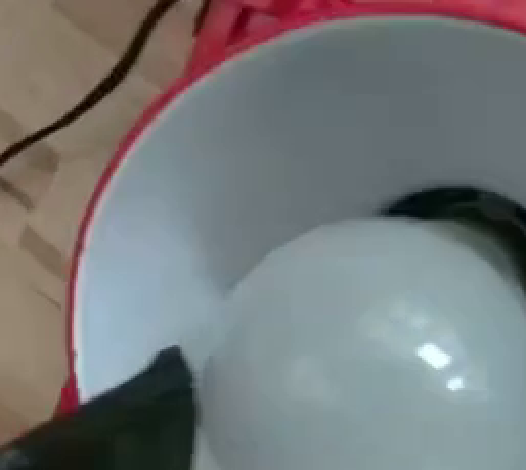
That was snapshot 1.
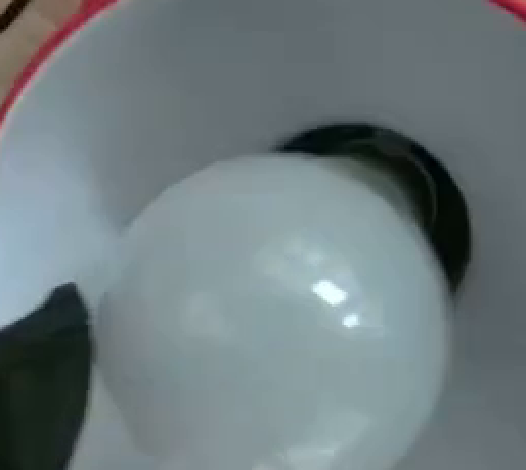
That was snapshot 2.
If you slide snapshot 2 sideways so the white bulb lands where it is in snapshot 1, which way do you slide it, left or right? Right.
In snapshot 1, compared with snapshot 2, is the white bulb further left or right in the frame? Right.
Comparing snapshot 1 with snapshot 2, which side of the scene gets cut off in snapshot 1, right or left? Right.
